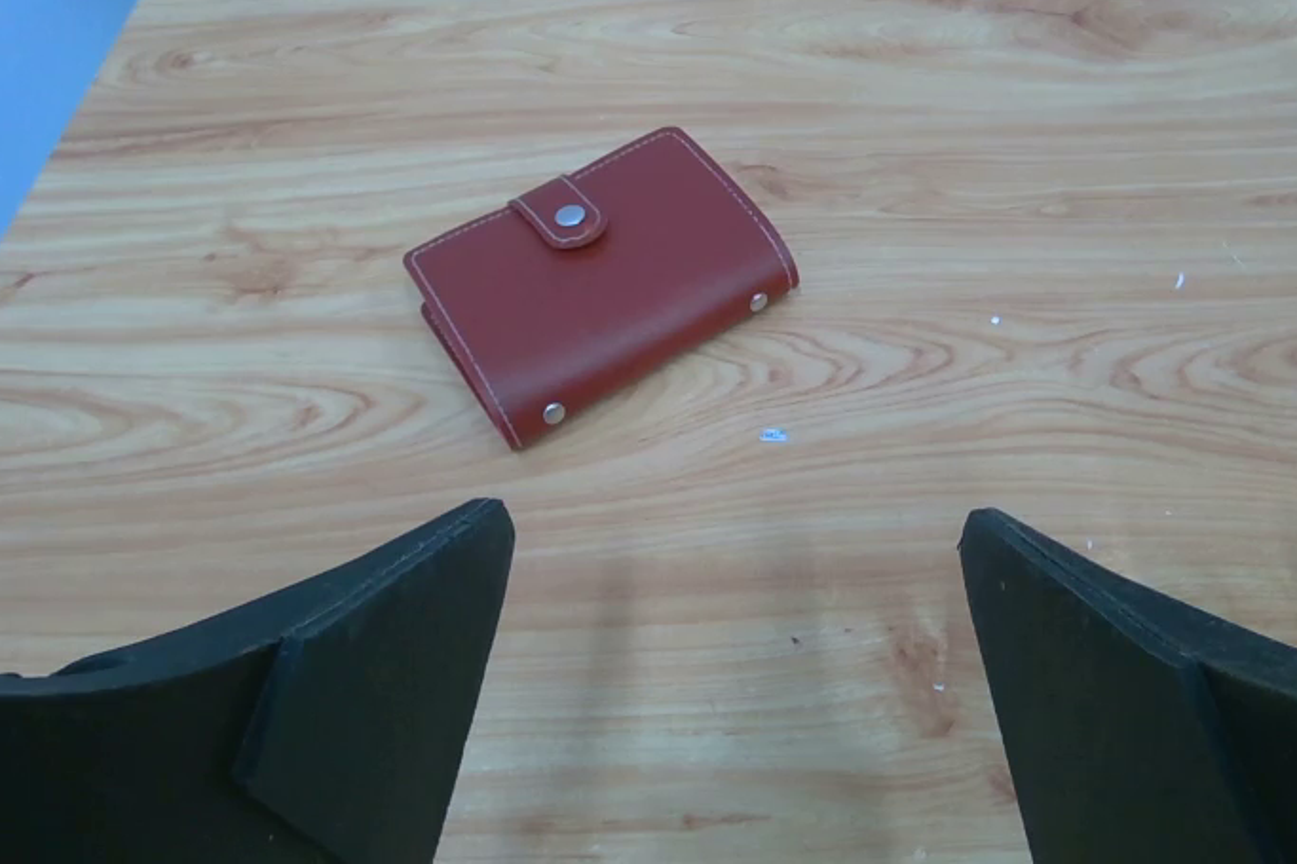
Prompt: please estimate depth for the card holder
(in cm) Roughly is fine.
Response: 26 centimetres

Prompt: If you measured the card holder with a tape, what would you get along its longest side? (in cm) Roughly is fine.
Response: 10 centimetres

